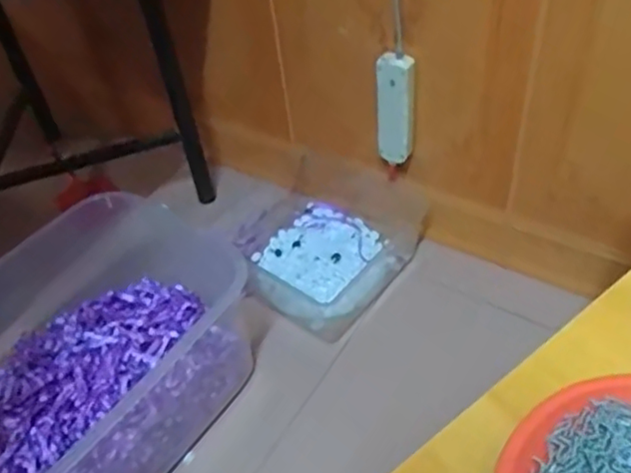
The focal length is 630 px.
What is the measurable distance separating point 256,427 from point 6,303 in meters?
0.556

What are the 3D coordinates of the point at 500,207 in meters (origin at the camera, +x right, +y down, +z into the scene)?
(0.328, -0.052, 1.114)

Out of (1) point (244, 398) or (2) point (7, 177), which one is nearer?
(1) point (244, 398)

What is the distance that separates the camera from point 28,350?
0.976 meters

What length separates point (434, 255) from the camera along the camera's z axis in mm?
1182

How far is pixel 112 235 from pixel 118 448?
1.683 feet

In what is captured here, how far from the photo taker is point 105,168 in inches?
56.98

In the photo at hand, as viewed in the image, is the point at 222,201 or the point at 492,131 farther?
the point at 222,201

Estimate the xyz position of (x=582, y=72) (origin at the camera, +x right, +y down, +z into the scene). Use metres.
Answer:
(0.355, -0.218, 0.836)

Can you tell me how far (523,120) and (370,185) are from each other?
0.481 m

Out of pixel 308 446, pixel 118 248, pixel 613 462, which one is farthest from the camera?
pixel 118 248

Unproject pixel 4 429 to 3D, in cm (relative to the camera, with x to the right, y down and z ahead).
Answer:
(-44.0, 27.3, 89.0)

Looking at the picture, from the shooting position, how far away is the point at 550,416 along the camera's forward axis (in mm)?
397

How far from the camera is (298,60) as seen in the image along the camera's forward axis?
1119 millimetres

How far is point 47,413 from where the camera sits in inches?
35.00

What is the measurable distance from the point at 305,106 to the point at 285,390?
0.529 meters

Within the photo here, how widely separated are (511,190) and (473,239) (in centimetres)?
13.2

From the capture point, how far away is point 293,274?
1.207 meters

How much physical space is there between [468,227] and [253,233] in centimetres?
45.5

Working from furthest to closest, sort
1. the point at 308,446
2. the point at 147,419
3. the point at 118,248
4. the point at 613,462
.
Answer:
1. the point at 118,248
2. the point at 308,446
3. the point at 147,419
4. the point at 613,462

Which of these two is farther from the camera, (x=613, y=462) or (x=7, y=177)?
(x=7, y=177)

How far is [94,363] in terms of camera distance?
92.1 cm

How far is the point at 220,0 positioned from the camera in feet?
3.636
